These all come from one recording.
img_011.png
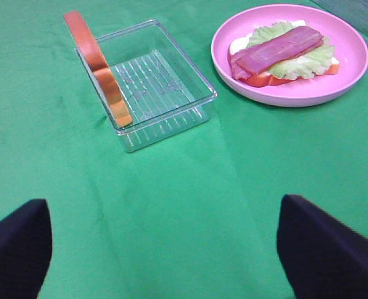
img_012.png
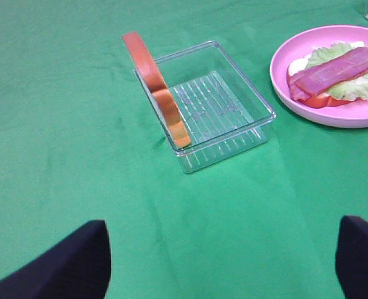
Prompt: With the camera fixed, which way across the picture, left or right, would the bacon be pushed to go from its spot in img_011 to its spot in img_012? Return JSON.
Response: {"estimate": "right"}

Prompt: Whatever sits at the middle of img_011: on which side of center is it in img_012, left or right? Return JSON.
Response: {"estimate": "right"}

